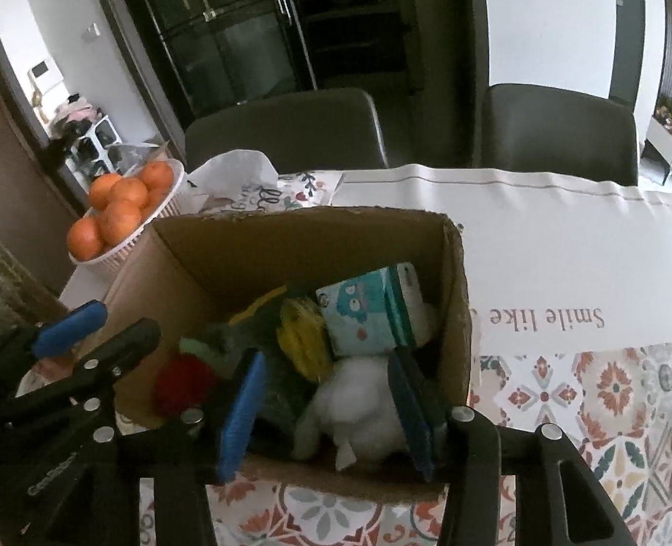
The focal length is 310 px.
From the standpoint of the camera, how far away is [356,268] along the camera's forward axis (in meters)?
0.217

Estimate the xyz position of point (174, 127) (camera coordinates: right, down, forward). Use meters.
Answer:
(-0.844, -0.769, 1.360)

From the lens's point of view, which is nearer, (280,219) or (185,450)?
(185,450)

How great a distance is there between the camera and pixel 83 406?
7.3 centimetres

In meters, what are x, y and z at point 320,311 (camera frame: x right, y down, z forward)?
(-0.011, 0.027, 0.222)

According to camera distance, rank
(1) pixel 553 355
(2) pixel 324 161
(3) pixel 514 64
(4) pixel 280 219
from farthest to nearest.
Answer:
(3) pixel 514 64
(2) pixel 324 161
(1) pixel 553 355
(4) pixel 280 219

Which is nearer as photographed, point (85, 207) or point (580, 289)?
point (580, 289)

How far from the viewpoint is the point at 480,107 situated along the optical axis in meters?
1.032

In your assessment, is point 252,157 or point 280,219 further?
point 252,157

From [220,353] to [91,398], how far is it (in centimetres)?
15.1

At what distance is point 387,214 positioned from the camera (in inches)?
6.96

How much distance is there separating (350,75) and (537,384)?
142.4cm

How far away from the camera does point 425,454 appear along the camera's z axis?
0.238ft

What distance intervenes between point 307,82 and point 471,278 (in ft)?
4.031

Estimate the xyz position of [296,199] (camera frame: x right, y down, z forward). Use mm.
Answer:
(-45, -85, 356)

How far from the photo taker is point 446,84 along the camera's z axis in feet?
3.863

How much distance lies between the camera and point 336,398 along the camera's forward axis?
177 millimetres

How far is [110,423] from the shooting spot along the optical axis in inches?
3.01

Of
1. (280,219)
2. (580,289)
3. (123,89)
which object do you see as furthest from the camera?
(123,89)

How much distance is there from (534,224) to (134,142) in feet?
6.050

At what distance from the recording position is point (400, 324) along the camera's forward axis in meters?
0.181

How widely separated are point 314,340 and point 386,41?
138.5 centimetres

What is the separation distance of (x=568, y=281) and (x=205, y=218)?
0.367m
